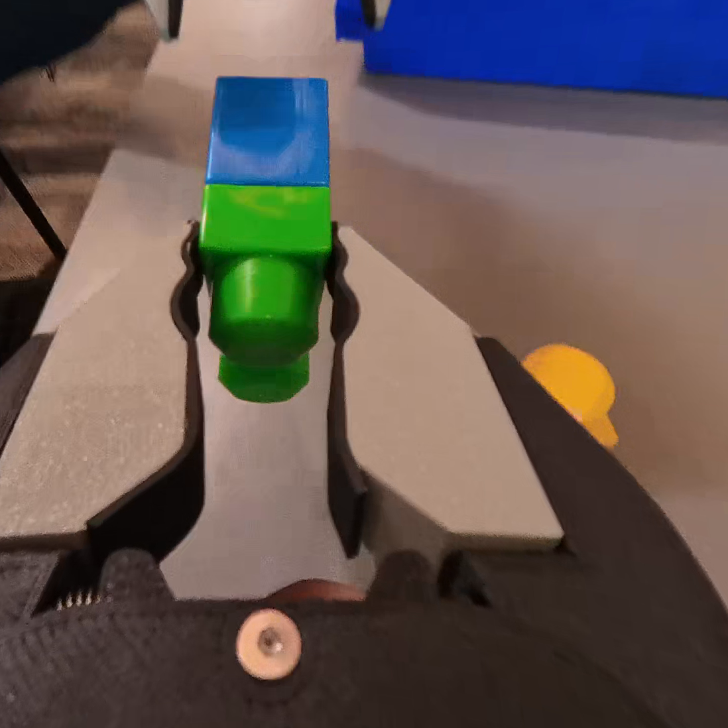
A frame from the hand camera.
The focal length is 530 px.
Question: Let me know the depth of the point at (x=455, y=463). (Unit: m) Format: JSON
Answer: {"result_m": 0.078}

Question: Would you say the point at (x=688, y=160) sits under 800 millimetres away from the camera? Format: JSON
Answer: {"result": true}

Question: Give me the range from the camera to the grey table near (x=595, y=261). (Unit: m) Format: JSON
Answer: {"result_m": 0.281}

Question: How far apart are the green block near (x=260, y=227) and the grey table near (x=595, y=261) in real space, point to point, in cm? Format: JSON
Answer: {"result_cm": 21.1}

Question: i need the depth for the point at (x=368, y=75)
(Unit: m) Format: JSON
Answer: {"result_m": 0.356}

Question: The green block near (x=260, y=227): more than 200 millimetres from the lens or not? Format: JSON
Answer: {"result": false}

